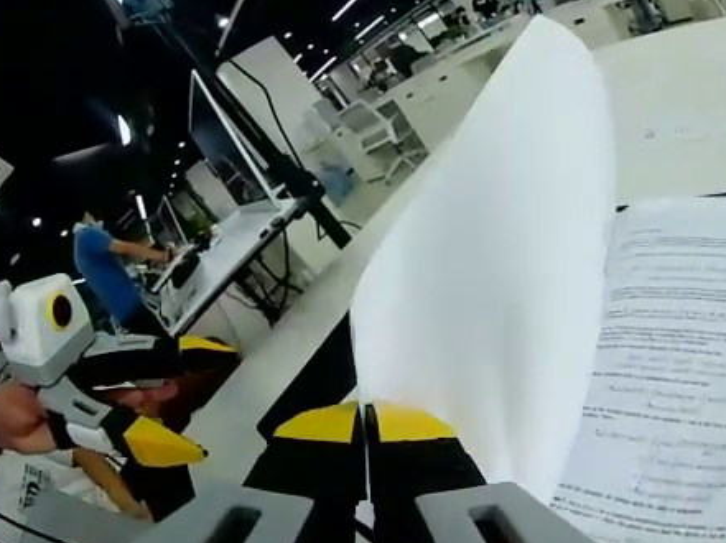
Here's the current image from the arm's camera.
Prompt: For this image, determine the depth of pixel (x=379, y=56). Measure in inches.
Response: 183.7 inches

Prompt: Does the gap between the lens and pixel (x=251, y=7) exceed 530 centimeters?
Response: no

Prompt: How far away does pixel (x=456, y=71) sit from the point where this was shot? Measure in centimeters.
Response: 216.3 centimeters

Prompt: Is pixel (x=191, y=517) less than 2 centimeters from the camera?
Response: no

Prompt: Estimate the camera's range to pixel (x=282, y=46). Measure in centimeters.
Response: 416.5 centimeters

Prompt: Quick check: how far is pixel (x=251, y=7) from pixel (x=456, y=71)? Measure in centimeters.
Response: 316.7 centimeters

